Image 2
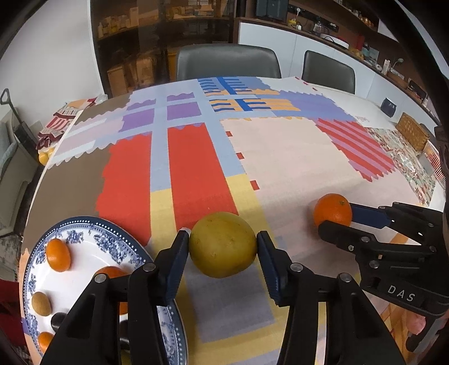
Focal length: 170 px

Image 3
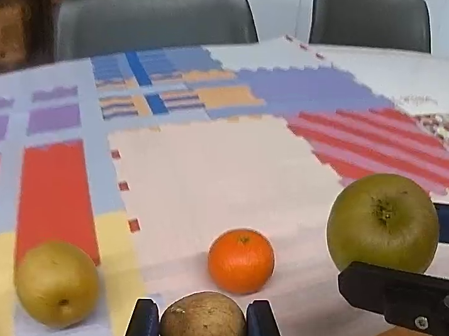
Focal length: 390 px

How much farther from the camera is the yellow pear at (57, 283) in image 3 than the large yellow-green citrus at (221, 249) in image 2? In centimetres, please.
8.8cm.
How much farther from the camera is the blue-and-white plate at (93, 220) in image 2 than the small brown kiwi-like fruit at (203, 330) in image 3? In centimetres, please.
2.9cm.
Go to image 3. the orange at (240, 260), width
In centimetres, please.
Approx. 4.1cm.
